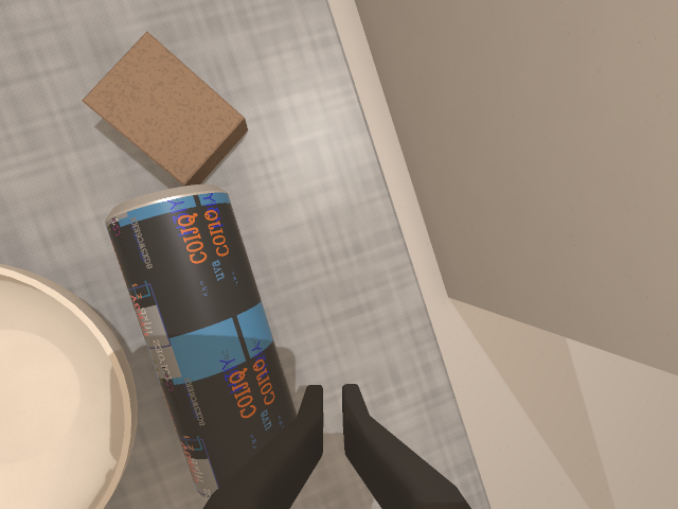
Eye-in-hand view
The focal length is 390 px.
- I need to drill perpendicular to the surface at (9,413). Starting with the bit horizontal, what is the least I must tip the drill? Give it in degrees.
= 90
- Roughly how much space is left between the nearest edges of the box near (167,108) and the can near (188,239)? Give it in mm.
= 5
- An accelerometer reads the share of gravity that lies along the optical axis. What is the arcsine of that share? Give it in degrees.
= 81
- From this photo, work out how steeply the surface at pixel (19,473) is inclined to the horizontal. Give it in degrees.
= 21
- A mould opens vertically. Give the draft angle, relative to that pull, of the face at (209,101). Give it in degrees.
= 90
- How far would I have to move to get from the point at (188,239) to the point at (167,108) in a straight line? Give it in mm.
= 68
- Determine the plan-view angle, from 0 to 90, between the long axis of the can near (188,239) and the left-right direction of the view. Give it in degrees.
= 74
